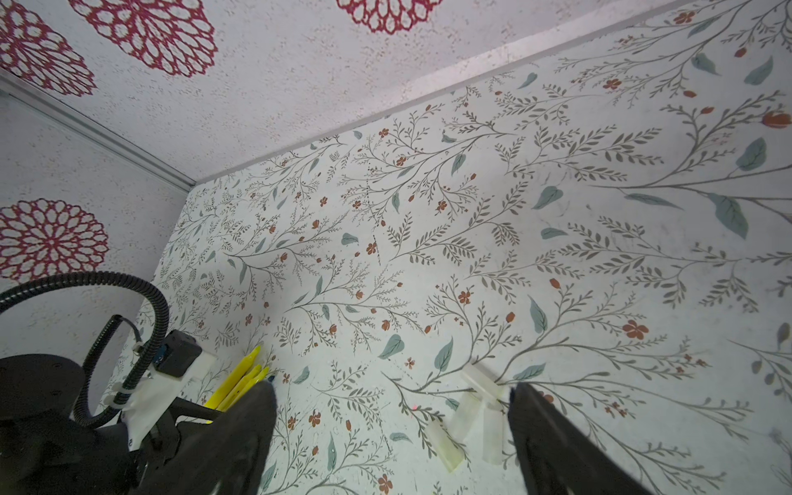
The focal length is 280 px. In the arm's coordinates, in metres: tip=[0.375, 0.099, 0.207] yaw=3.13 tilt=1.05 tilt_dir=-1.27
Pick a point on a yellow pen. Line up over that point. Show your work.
Yellow pen: at (246, 363)
Where the gripper would land: (498, 404)
Error right in the image ≈ -0.340 m
Error up in the image ≈ 0.046 m
Image right, in the arm's axes = (cos(yaw), sin(yaw)) = (cos(3.13), sin(3.13)) = (-1.000, 0.012)
Image up, in the arm's axes = (-sin(yaw), cos(yaw)) = (-0.012, -1.000)
Move = error right × image right + error up × image up = -0.340 × (-1.000, 0.012) + 0.046 × (-0.012, -1.000) = (0.339, -0.050) m
New position = tip + move = (0.375, 0.099) + (0.339, -0.050) = (0.714, 0.049) m
Distance to move = √(0.339² + (-0.050)²) = 0.343 m
Lined up before the move (within 0.02 m)? 0.343 ≥ 0.02, so no
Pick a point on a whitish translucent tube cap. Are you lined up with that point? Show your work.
Whitish translucent tube cap: at (449, 454)
Where the gripper would land: (498, 404)
Error right in the image ≈ -0.049 m
Error up in the image ≈ -0.038 m
Image right, in the arm's axes = (cos(yaw), sin(yaw)) = (cos(3.13), sin(3.13)) = (-1.000, 0.012)
Image up, in the arm's axes = (-sin(yaw), cos(yaw)) = (-0.012, -1.000)
Move = error right × image right + error up × image up = -0.049 × (-1.000, 0.012) + (-0.038) × (-0.012, -1.000) = (0.049, 0.037) m
New position = tip + move = (0.375, 0.099) + (0.049, 0.037) = (0.424, 0.136) m
Distance to move = √(0.049² + 0.037²) = 0.061 m
Lined up (within 0.02 m)? 0.061 ≥ 0.02, so no
